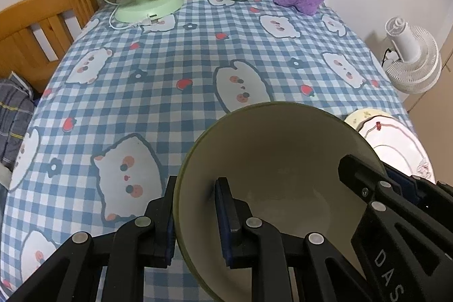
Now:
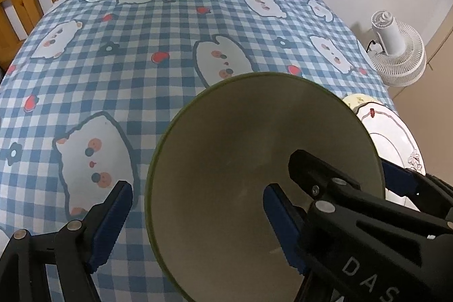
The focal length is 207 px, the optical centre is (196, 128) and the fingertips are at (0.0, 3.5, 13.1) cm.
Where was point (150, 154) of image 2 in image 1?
[177, 170]
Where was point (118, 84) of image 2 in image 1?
[148, 108]
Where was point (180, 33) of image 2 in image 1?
[202, 60]
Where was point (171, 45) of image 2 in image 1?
[193, 72]
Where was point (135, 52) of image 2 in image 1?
[161, 79]
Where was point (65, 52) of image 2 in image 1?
[98, 78]
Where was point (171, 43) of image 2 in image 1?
[193, 70]
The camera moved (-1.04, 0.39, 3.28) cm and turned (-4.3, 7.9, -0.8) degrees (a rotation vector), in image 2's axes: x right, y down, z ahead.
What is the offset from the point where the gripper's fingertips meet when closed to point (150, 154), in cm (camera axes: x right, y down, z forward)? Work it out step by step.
In image 1: (177, 170)
Lens distortion: small
Without the rotation = (177, 170) rotated by (4.3, -7.9, 0.8) degrees = (148, 154)
Disparity in x = 148 − 150 = -2 px, too small to triangulate
Estimated depth ≈ 18.8 cm
Right of the camera = (x − centre x) × depth ÷ focal length = (150 − 196) × 18.8 ÷ 207 = -4.2 cm
Down from the camera = (y − centre y) × depth ÷ focal length = (154 − 128) × 18.8 ÷ 207 = 2.4 cm
From the fingertips = (right, down, depth) − fingertips = (-4.2, 2.4, 18.8) − (0.0, 3.5, 13.1) = (-4.2, -1.1, 5.7) cm
Would the fingertips close on that exact spot? no
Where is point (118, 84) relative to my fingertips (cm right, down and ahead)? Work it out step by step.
In image 1: (148, 108)
Lens distortion: small
Without the rotation = (148, 108) rotated by (4.3, -7.9, 0.8) degrees = (116, 90)
Disparity in y = 90 − 84 = 6 px, too small to triangulate
Estimated depth ≈ 22.3 cm
Right of the camera ≈ -9.0 cm
Down from the camera ≈ -5.2 cm
From the fingertips = (right, down, depth) − fingertips = (-9.0, -5.2, 22.3) − (0.0, 3.5, 13.1) = (-9.0, -8.7, 9.2) cm
Would the fingertips close on that exact spot? no
